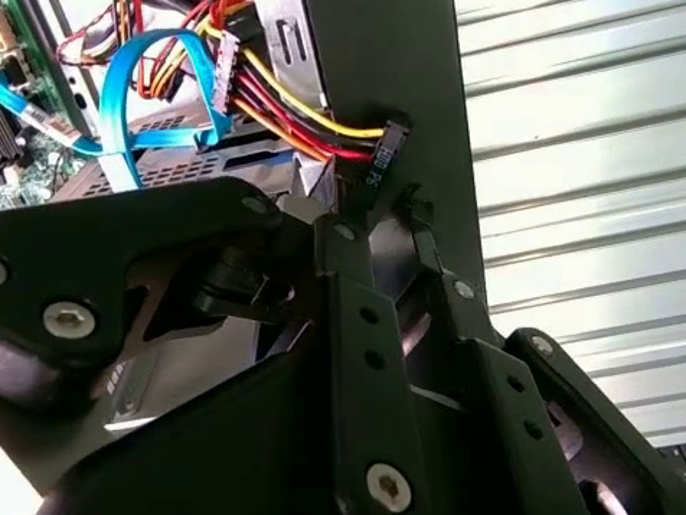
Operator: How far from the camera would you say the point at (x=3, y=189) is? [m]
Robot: around 0.330 m
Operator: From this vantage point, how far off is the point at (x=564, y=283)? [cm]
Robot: around 39.4 cm
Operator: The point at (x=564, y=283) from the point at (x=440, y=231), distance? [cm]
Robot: around 25.3 cm
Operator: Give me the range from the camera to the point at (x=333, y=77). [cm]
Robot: around 14.9 cm
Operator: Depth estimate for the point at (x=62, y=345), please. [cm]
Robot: around 6.5 cm
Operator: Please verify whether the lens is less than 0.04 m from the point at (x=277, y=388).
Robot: nope
